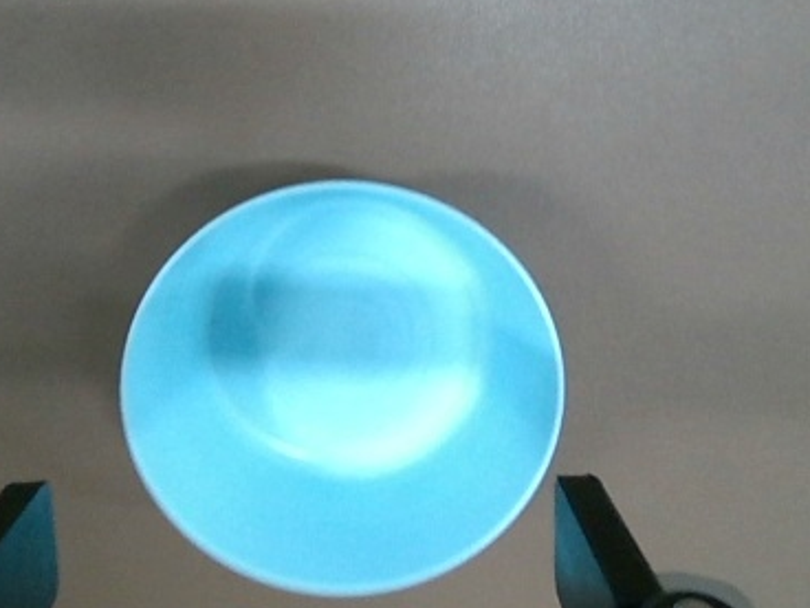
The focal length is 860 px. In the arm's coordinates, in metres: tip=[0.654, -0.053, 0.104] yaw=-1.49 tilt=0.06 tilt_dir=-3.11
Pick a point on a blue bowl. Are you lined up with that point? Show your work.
Blue bowl: at (344, 355)
Spot straight below the gripper: (325, 314)
Error right in the image ~ 0.006 m
Error up in the image ~ -0.015 m
Image right, in the arm's axes = (cos(yaw), sin(yaw)) = (cos(-1.49), sin(-1.49)) = (0.081, -0.997)
Image up, in the arm's axes = (-sin(yaw), cos(yaw)) = (0.997, 0.081)
Move = error right * image right + error up * image up = 0.006 * (0.081, -0.997) + (-0.015) * (0.997, 0.081) = (-0.014, -0.007) m
Goal = tip + move = (0.654, -0.053) + (-0.014, -0.007) = (0.640, -0.060) m
Distance to move = sqrt((-0.014)**2 + (-0.007)**2) = 0.016 m
Lined up (within 0.02 m)? 0.016 < 0.02, so yes
